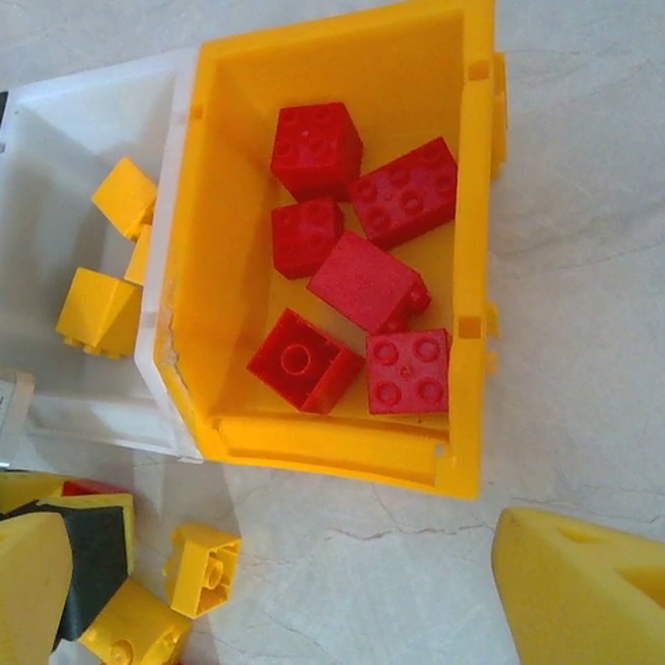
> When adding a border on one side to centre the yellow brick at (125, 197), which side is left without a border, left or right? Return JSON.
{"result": "right"}
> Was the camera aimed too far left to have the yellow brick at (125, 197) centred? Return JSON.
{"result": "no"}
